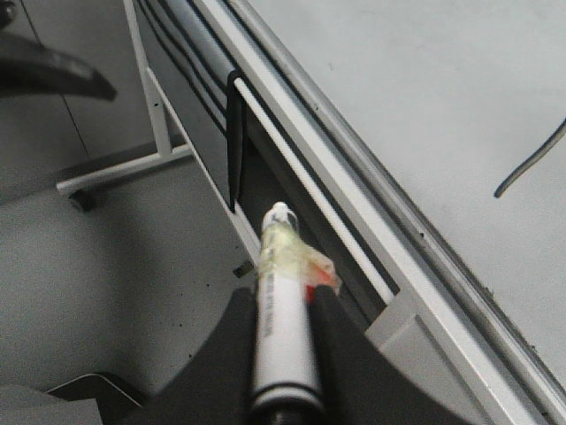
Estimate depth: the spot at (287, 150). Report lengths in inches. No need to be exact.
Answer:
17
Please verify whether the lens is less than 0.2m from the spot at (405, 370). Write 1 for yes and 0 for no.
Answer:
0
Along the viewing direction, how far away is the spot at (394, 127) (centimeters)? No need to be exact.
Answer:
26
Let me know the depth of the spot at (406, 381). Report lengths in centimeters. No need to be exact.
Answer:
7
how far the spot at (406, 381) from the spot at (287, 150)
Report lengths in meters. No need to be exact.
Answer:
0.37
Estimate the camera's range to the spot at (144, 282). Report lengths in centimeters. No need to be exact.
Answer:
111
